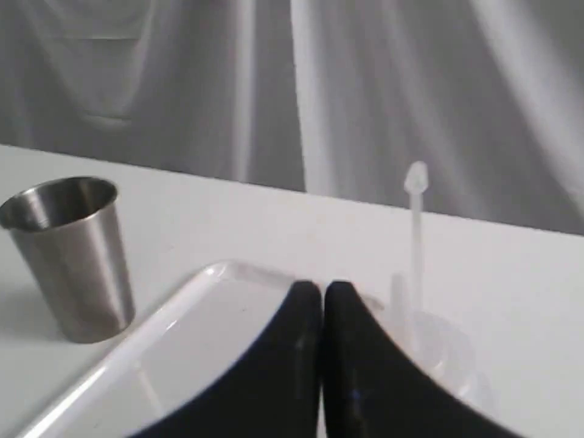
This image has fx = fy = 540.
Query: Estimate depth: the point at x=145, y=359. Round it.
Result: The point at x=145, y=359 sits about 0.45 m away.
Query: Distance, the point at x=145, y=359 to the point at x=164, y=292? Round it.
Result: I get 0.09 m.
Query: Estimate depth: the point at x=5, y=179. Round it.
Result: It's about 0.75 m away.
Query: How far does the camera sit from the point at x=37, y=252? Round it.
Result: Around 0.42 m.
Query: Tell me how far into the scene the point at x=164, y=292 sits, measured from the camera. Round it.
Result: Approximately 0.52 m.
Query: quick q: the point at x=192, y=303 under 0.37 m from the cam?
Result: no
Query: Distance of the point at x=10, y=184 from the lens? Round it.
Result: The camera is 0.74 m from the point at x=10, y=184.
